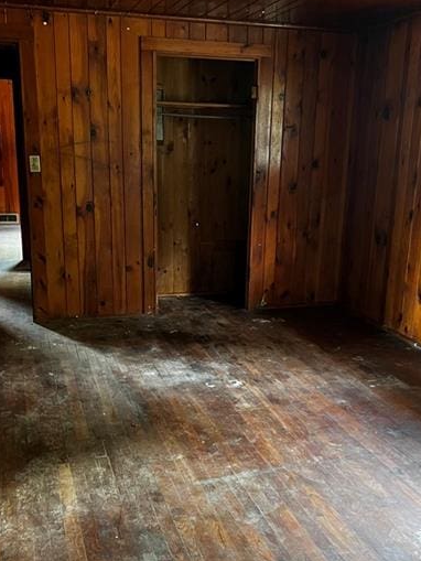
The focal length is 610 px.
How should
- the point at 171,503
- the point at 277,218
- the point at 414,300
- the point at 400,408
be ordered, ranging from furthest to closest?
1. the point at 277,218
2. the point at 414,300
3. the point at 400,408
4. the point at 171,503

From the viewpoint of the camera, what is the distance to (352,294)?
544 cm

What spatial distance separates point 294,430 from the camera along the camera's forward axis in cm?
312

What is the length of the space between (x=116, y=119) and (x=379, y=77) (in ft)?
6.96

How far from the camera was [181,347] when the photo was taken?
4395 millimetres

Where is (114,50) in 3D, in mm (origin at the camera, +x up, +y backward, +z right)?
(1731, -4730, -726)

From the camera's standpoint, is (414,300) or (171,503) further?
(414,300)

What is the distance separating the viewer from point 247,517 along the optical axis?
2.36m

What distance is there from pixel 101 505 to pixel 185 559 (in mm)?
482

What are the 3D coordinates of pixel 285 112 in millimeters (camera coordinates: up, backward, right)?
(1397, -5201, 634)

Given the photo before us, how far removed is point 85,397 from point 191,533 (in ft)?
4.66

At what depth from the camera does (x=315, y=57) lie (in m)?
5.18

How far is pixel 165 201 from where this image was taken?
5772mm

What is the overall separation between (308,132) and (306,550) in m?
3.89

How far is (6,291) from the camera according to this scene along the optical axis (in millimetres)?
5921

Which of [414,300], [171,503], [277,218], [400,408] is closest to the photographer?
[171,503]

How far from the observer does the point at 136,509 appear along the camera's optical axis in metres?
2.40

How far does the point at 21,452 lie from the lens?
9.33 ft

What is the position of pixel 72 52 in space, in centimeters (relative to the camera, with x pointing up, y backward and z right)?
(169, -466, -103)

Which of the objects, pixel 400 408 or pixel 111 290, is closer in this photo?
pixel 400 408

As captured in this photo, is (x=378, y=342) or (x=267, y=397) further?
(x=378, y=342)

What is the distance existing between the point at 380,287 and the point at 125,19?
2.87m

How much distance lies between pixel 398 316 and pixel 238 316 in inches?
51.9
